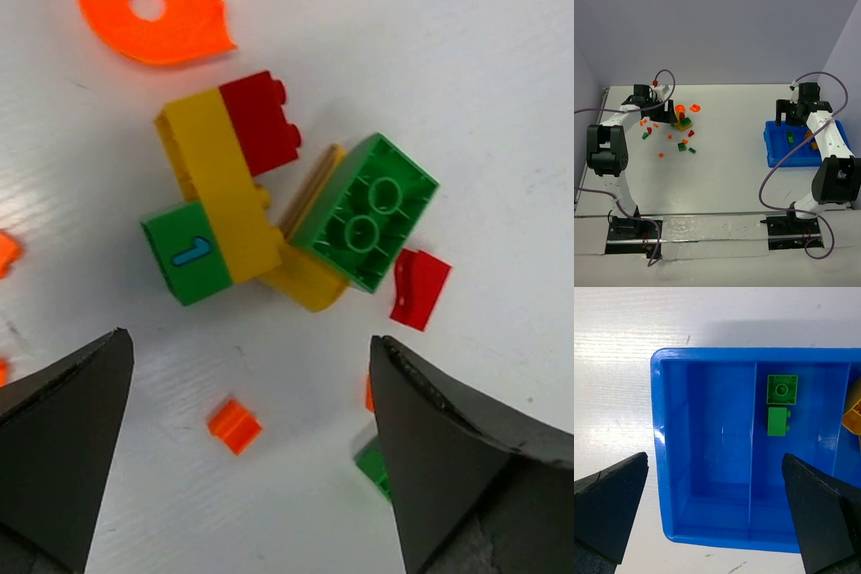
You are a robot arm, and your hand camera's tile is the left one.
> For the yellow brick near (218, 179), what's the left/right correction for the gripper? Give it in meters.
0.012 meters left.
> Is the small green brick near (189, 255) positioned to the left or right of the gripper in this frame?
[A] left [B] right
[A]
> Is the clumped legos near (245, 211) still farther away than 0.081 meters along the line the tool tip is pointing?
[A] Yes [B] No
[B]
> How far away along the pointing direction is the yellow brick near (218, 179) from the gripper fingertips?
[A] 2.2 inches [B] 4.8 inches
[A]
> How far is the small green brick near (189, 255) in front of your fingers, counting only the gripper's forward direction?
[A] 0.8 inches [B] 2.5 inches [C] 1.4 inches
[C]
